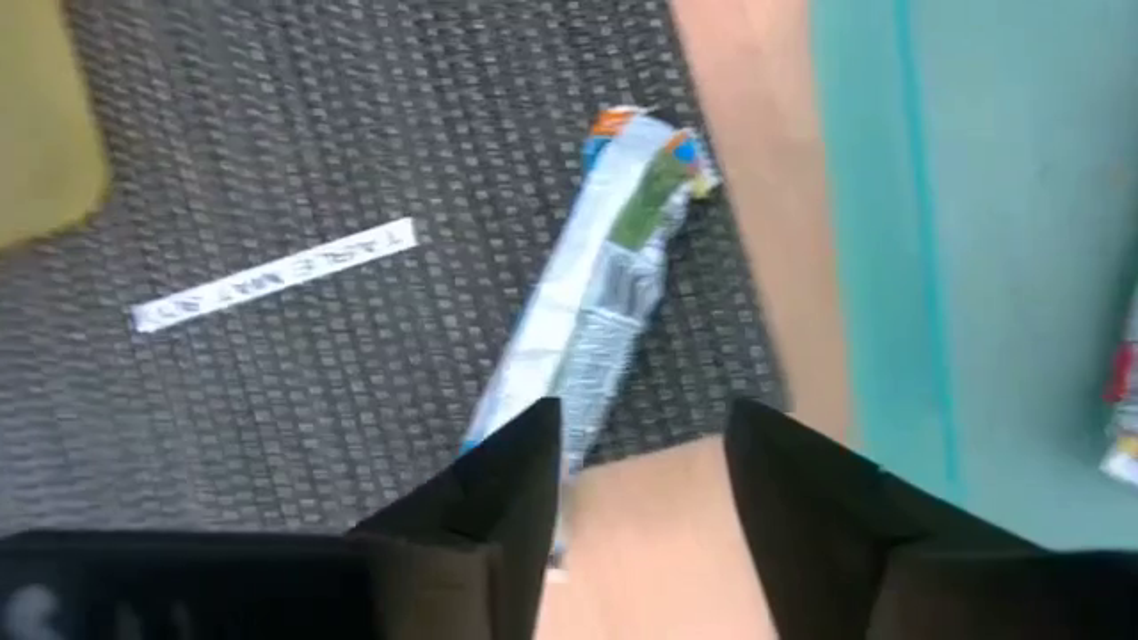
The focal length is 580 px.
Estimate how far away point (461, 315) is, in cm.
17.7
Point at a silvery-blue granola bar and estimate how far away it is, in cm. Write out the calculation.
Position in the image: (596, 304)
Edges: (541, 276), (648, 321)
Size in pixels = √((648 − 541)² + (321 − 276)²) = 116 px
True size ≈ 3.3 cm
Depth = focal length × true size ÷ size in pixels = 580 × 3.3 ÷ 116 = 16.5 cm
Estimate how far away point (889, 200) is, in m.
0.163
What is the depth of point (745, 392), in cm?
16.8
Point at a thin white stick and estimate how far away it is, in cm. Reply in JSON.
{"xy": [276, 276], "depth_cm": 18.4}
